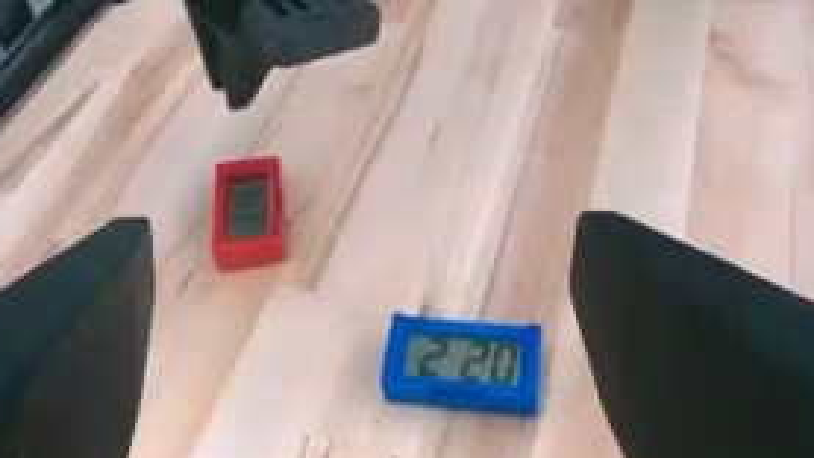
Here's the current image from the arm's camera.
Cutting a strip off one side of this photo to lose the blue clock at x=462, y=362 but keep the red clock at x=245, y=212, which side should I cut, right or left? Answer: right
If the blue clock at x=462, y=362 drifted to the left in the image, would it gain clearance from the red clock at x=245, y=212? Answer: no
